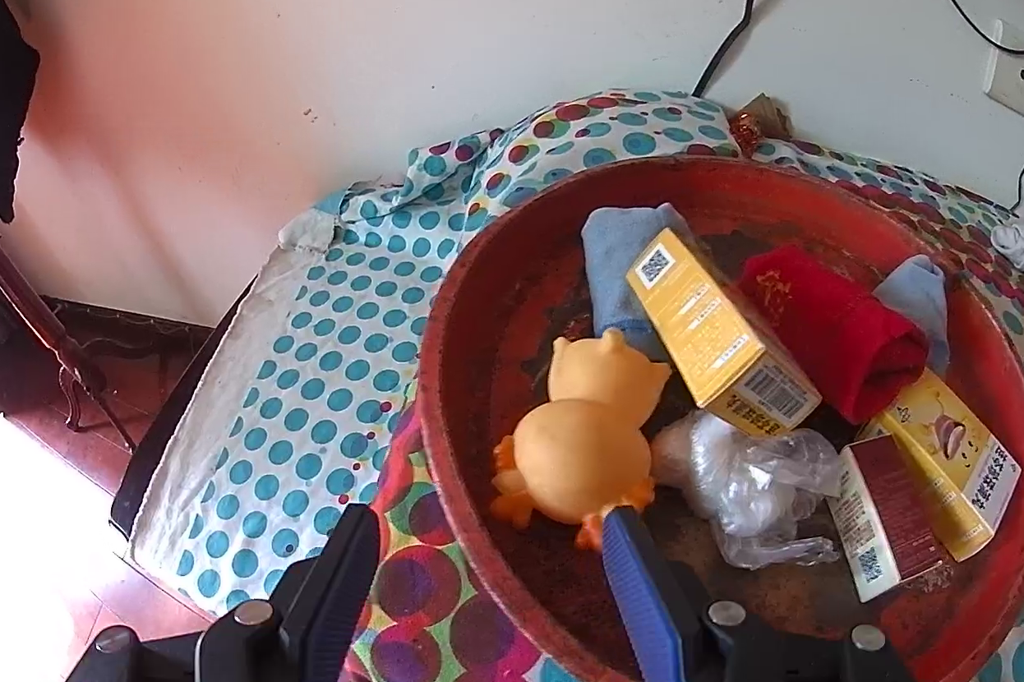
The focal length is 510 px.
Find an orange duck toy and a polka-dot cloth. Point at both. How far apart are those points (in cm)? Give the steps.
Orange duck toy: at (577, 458), depth ≈ 16.5 cm
Polka-dot cloth: at (445, 669), depth ≈ 16.4 cm
Difference in the image plane ≈ 9.3 cm
Depth difference = 16.5 − 16.4 = 0.1 cm
Straight-line distance = √(difference in the image plane² + depth difference²) = √(9.3² + 0.1²) = 9.3 cm
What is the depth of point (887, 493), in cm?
14.8
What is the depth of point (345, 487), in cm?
38.1
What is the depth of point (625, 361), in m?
0.183
